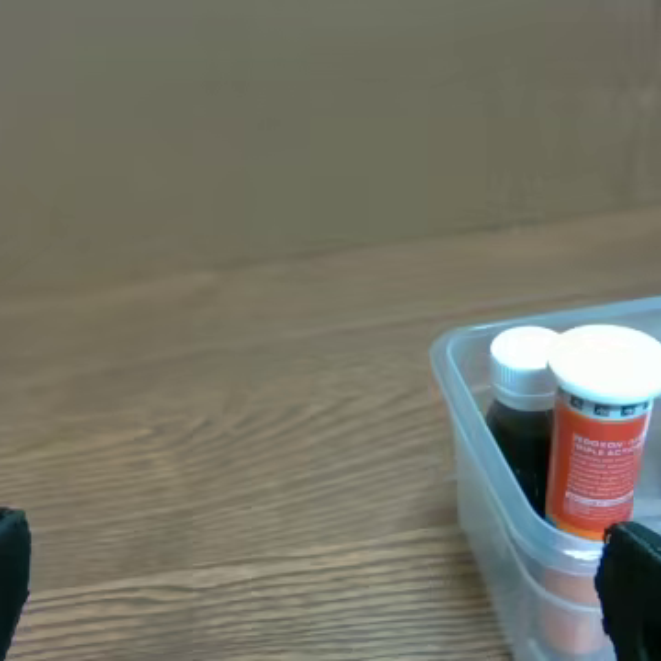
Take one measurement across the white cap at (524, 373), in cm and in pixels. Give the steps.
Physical size ≈ 3.2 cm
Endpoints: (524, 327), (524, 410)
Size in the image = 410 - 327 = 83 px
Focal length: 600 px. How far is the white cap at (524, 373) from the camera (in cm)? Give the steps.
Depth = focal length * physical size / size in the image = 600 * 3.2 / 83 = 23.1 cm
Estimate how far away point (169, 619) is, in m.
0.27
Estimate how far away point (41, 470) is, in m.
0.37
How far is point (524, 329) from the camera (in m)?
0.23
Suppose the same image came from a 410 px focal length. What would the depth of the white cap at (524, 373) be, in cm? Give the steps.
Depth = focal length * physical size / size in the image = 410 * 3.2 / 83 = 15.8 cm
